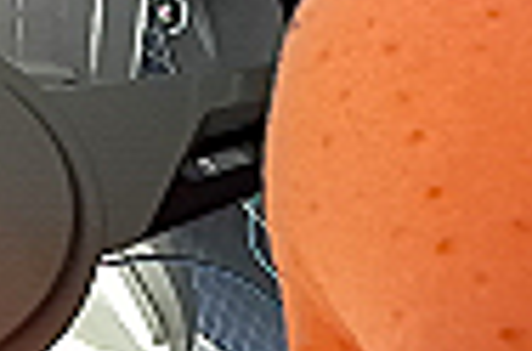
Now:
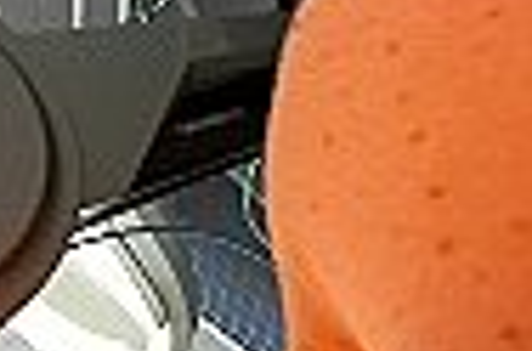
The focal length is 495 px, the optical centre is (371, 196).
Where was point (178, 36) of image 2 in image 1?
[192, 84]
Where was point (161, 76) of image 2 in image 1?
[176, 122]
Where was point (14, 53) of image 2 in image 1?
[42, 108]
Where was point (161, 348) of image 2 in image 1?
out of view
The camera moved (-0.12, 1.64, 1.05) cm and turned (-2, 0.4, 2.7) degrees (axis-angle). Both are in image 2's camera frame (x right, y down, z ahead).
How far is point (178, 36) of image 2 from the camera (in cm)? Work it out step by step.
Same point in image 1: (192, 84)
Lens distortion: small
With the camera's turn undone = (192, 84) rotated by (2, -0.4, -2.7) degrees = (181, 74)
Shift in y = 74 − 36 = 38 px
Pixels from centre = 74 − 196 = -122 px
Depth = (focal length × move down − pixels from centre × move ahead) / shift = (495 × 1.64 − (-122) × 1.05) / 38 = (811.8 − (-128.1)) / 38 = 939.9 / 38 = 24.7 cm
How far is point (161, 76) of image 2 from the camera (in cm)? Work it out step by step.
Same point in image 1: (176, 122)
Lens distortion: small
With the camera's turn undone = (176, 122) rotated by (2, -0.4, -2.7) degrees = (167, 113)
Shift in y = 113 − 76 = 37 px
Pixels from centre = 113 − 196 = -83 px
Depth = (focal length × move down − pixels from centre × move ahead) / shift = (495 × 1.64 − (-83) × 1.05) / 37 = (811.8 − (-87.15)) / 37 = 898.95 / 37 = 24.3 cm
